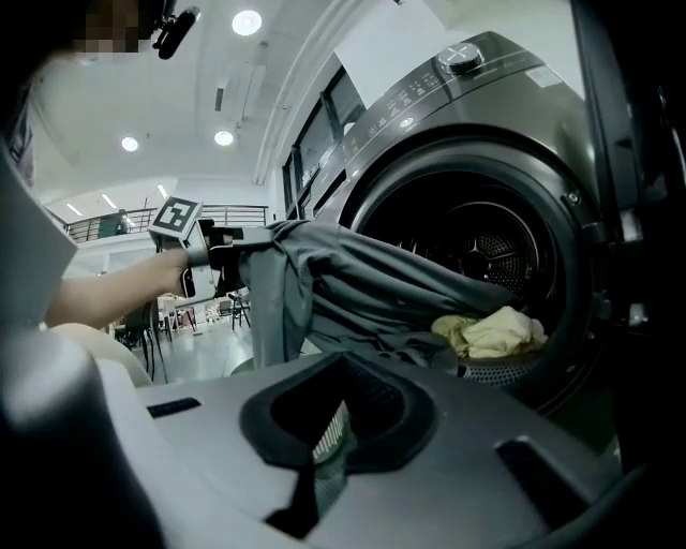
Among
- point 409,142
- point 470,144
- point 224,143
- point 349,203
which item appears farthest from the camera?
point 224,143

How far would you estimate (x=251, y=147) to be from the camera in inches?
164.87

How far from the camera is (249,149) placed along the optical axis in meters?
4.244

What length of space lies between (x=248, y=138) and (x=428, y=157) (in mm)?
6281

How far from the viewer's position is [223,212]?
14.993 ft

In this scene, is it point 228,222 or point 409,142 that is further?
point 228,222

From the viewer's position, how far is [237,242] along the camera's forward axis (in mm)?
205

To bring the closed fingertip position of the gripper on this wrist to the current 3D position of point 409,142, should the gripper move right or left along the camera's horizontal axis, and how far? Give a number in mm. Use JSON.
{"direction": "right", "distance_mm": 108}

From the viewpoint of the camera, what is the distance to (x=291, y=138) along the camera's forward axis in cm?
369.9

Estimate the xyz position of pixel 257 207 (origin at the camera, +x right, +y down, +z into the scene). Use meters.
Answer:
(-2.997, -2.274, 5.162)

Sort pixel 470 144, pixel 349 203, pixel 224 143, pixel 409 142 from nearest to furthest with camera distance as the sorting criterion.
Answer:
pixel 470 144, pixel 409 142, pixel 349 203, pixel 224 143

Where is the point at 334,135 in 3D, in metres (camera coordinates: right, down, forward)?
(-0.124, -2.403, 2.366)

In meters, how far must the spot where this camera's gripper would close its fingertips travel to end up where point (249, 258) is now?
0.204

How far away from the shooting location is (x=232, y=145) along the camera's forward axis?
383.4 centimetres

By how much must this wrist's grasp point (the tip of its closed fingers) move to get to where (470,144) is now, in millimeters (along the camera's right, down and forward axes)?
(168, -213, 32)

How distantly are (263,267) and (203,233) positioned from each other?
3.94 inches

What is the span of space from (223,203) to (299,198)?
3.374m

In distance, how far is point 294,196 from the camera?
13.398 ft

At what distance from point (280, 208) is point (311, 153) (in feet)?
6.067

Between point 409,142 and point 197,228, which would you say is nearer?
point 197,228

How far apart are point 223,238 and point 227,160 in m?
6.791

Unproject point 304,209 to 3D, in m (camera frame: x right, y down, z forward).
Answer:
(-0.827, -1.379, 3.433)

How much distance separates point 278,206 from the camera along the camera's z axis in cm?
443.3

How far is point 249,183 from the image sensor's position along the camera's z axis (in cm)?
527.6

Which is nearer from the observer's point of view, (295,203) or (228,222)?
(295,203)
